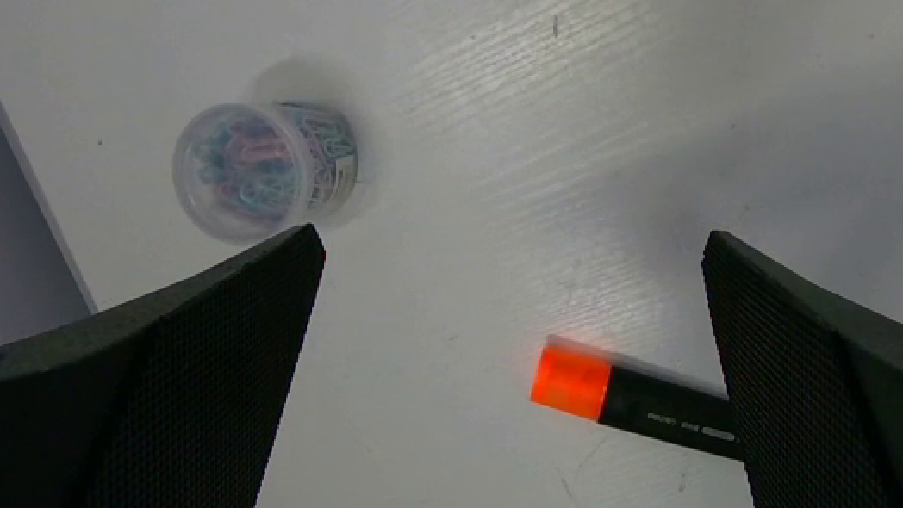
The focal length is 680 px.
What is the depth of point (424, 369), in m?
0.328
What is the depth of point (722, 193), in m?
0.290
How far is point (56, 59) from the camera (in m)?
0.348
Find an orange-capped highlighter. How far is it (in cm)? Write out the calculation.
Position in the image: (633, 398)
Endpoints: (633, 431), (651, 377)
Size in the image = √((651 - 633)² + (431 - 377)²) = 57 px
Real size ≈ 2.5 cm
Distance from the camera = focal length · real size / size in the image = 680 · 2.5 / 57 = 29.8 cm
